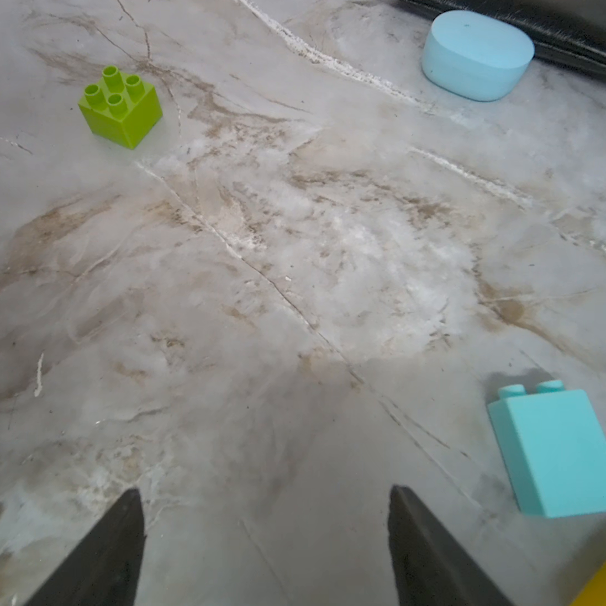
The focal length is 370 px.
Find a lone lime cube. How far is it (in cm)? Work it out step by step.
Pixel: (121, 110)
Edges: (99, 135), (140, 78)
Apparent size = √((140 - 99)² + (135 - 78)²) = 70 px
Physical size ≈ 3.9 cm
Distance = focal length · physical size / apparent size = 370 · 3.9 / 70 = 20.6 cm
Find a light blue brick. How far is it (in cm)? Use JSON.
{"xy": [557, 454], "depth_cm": 13.5}
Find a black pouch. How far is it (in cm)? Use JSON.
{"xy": [549, 18], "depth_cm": 22.1}
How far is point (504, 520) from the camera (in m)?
0.141
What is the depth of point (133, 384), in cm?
16.3
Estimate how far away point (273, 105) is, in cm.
23.2
